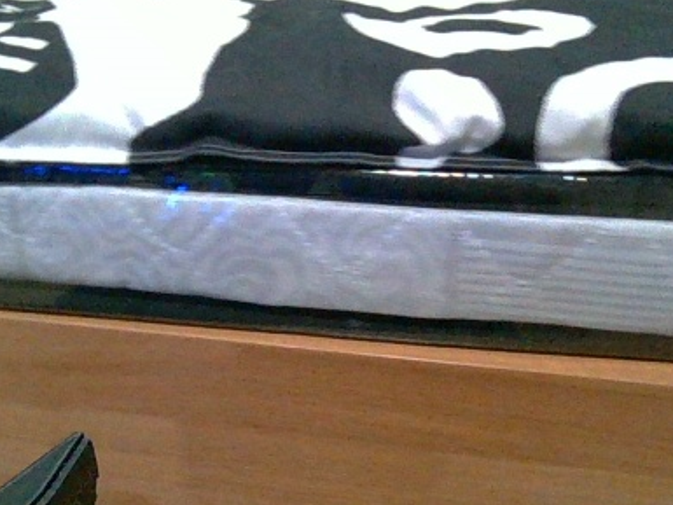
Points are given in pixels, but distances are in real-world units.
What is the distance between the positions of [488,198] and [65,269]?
19.6 cm

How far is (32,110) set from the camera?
0.30 metres

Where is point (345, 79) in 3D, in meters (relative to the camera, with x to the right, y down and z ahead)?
(0.004, -0.073, 0.300)

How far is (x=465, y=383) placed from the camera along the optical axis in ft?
0.97

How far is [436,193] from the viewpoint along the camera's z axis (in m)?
0.28

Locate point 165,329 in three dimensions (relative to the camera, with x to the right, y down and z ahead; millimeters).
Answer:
(-79, 36, 318)

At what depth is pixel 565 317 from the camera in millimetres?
292

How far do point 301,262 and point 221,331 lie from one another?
5.2 cm

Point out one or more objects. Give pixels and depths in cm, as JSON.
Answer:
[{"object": "mattress", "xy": [333, 254], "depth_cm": 29.9}]

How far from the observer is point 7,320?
0.33 meters

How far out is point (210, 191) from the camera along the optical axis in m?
0.29

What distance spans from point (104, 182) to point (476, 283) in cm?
16.6

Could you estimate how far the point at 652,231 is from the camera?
0.27m

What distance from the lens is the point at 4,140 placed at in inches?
11.94

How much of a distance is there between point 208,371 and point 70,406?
8.3 cm
